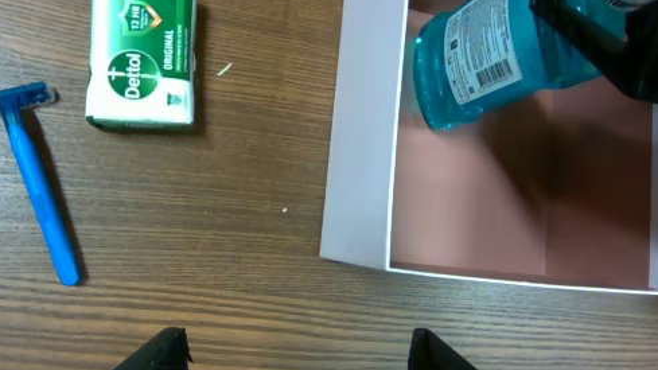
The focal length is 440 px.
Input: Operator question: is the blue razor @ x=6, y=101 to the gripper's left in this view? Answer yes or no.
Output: Yes
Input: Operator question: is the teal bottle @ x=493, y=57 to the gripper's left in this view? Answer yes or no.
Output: No
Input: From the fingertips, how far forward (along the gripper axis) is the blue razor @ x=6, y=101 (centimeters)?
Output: Looking down the gripper's axis, the fingertips are behind the blue razor @ x=6, y=101 by 16.0 cm.
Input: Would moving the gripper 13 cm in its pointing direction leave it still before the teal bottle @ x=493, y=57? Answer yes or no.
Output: Yes
